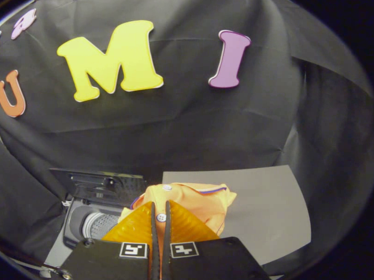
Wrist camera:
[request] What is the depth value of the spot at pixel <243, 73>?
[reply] Roughly 503 millimeters
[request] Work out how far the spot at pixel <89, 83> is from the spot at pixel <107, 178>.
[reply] Roughly 410 millimeters
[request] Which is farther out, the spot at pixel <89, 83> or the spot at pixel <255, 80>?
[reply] The spot at pixel <255, 80>
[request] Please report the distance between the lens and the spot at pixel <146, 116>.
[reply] Roughly 589 millimeters
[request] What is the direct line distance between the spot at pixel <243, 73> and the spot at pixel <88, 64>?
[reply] Roughly 582 millimeters
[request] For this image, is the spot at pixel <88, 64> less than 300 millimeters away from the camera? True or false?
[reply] False
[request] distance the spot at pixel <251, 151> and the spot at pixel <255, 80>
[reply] Roughly 431 millimeters
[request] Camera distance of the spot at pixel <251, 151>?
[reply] Roughly 766 millimeters
